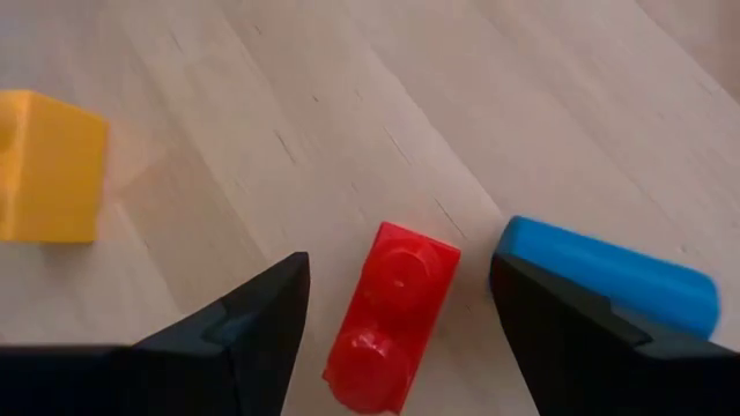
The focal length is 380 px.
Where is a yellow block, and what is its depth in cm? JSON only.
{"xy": [46, 168], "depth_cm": 16.1}
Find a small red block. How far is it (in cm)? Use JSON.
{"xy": [393, 312], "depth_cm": 12.0}
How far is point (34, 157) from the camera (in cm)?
15.6
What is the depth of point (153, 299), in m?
0.17
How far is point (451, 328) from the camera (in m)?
0.15
